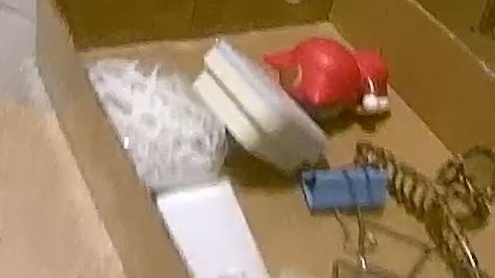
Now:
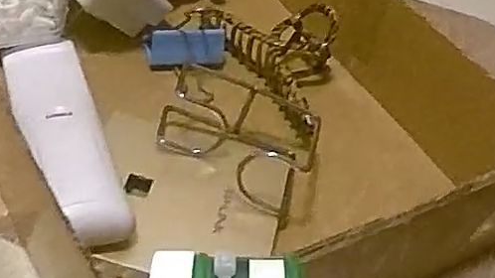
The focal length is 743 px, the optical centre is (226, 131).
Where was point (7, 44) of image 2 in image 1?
[162, 184]
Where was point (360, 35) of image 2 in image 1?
out of view
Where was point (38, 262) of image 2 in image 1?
out of view
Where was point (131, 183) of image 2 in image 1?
out of view
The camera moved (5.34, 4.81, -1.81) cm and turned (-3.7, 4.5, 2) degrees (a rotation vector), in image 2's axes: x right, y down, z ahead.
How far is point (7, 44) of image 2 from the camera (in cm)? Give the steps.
In image 1: (162, 184)
Lens distortion: too large to triangulate
Estimated depth ≈ 36.1 cm
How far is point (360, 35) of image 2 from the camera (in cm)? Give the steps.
In image 1: out of view, so can't triangulate
Estimated depth ≈ 40.1 cm
